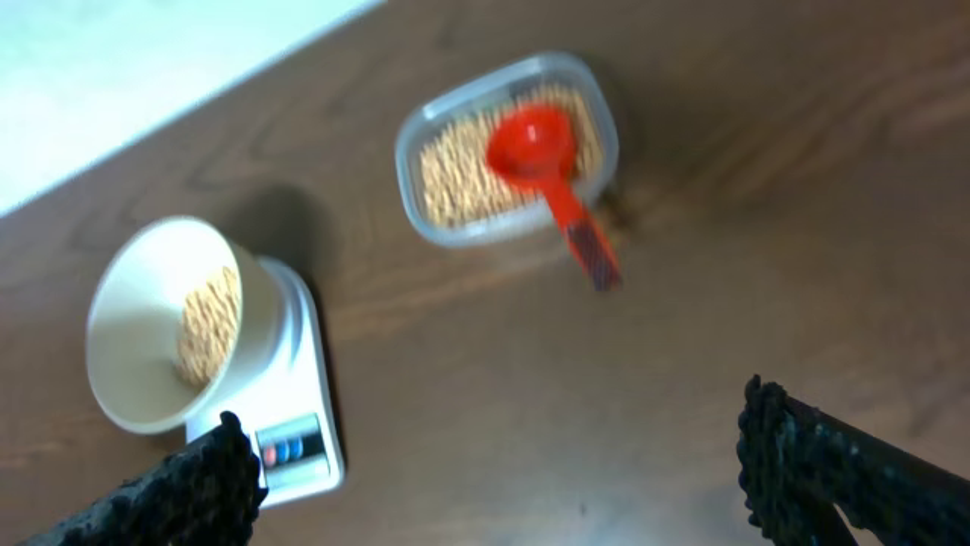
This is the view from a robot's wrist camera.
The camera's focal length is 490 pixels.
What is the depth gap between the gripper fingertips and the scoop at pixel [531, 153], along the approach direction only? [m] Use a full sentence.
The approach depth from the fingertips to the scoop at pixel [531, 153] is about 0.290 metres.

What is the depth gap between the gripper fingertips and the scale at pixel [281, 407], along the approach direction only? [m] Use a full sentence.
The approach depth from the fingertips to the scale at pixel [281, 407] is about 0.265 metres.

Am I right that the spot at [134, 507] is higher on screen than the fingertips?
No.

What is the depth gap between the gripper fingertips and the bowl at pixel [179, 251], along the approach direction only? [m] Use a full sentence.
The approach depth from the fingertips to the bowl at pixel [179, 251] is about 0.324 metres.

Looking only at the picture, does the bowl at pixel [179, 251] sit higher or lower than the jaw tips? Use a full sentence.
In the picture, the bowl at pixel [179, 251] appears higher than the jaw tips.

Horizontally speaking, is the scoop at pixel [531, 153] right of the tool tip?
yes

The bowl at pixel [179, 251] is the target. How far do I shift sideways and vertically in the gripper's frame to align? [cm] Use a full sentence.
Move the gripper 26.7 centimetres to the left and 9.2 centimetres down.

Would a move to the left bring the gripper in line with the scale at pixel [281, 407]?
yes

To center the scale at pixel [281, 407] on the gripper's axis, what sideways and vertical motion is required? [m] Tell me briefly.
Shift 0.175 metres to the left and 0.213 metres down.

